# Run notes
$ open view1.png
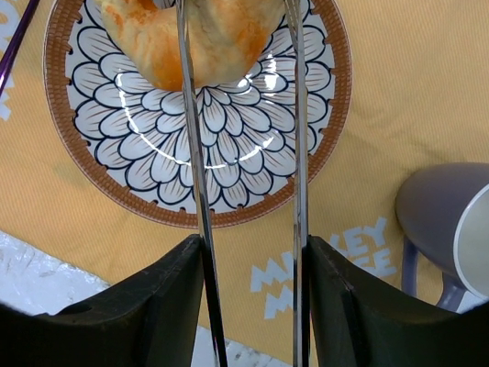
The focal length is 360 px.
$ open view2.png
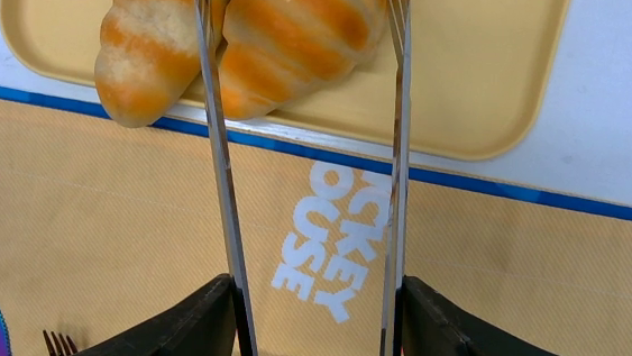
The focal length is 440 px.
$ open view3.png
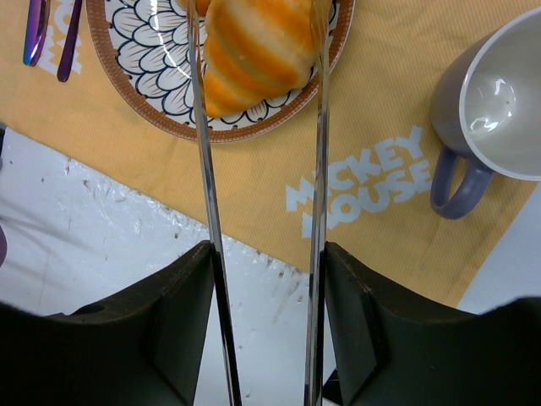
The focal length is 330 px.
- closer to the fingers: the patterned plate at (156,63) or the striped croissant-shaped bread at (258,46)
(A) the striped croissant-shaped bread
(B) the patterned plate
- (A)
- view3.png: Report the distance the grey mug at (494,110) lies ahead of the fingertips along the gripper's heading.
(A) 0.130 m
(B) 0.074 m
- (A)
